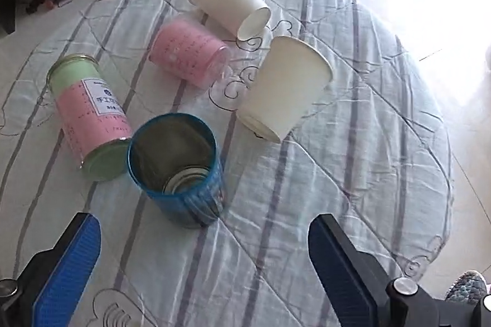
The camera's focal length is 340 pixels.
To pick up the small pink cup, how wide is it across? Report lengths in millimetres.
80

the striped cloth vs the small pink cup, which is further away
small pink cup

